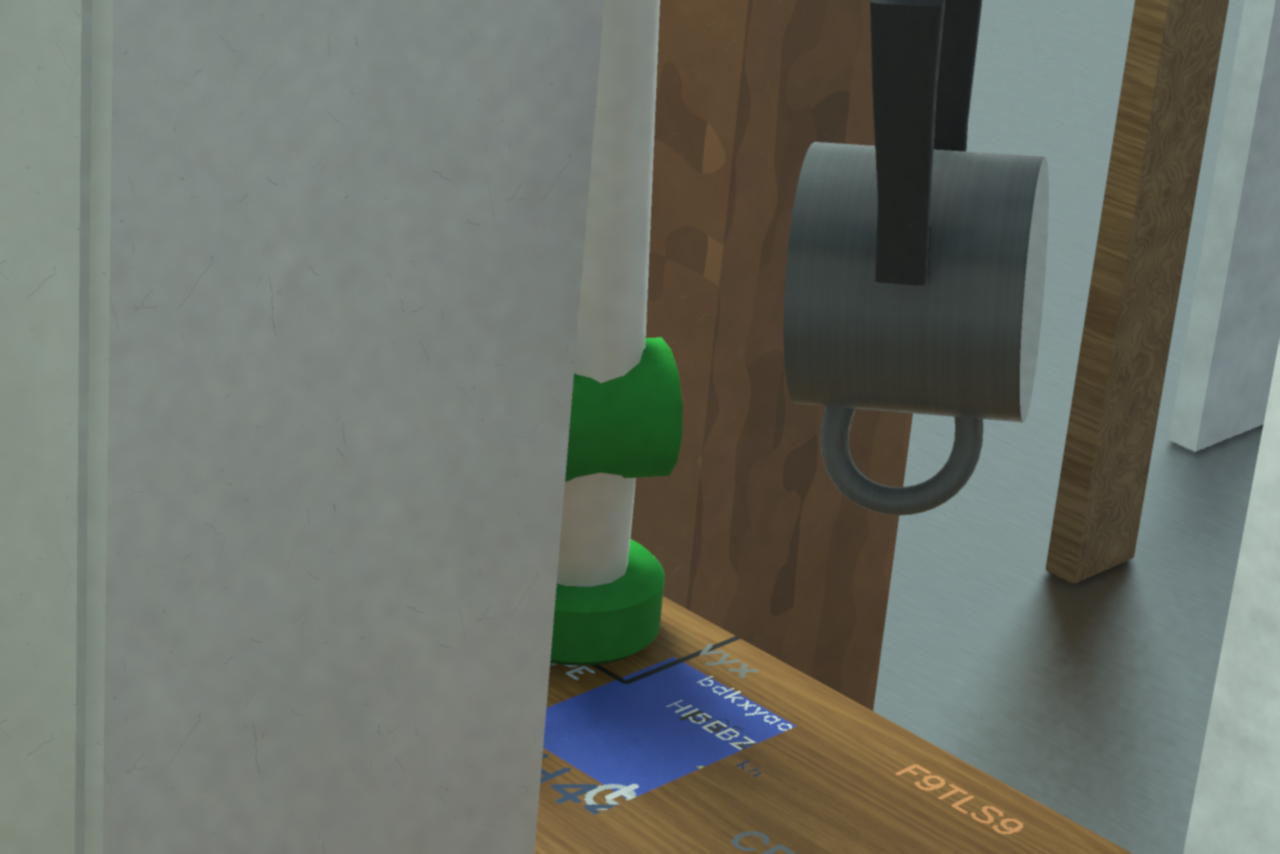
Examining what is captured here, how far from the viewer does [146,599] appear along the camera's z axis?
34.43 inches

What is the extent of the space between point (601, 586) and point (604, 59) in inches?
10.09

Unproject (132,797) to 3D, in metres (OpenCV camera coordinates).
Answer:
(-0.153, 0.111, 0.899)

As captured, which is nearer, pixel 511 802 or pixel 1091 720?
pixel 511 802

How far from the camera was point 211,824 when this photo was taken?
36.63 inches

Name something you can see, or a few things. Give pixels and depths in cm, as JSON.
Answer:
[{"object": "mug", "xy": [915, 330], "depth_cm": 98.9}]

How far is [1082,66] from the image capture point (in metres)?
5.491

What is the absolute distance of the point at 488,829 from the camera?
104.3cm

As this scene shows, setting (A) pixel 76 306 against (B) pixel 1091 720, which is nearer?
(A) pixel 76 306

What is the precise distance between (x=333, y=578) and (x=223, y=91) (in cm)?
17.7

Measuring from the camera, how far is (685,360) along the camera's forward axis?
258.7 cm

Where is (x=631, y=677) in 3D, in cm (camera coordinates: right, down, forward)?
(-0.4, 11.9, 142.3)

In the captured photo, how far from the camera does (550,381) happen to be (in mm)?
985

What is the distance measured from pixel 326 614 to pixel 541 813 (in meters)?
0.387

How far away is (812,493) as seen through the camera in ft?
8.974

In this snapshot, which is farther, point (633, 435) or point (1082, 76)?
point (1082, 76)

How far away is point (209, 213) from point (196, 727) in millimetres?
167

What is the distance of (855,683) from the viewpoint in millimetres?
2896
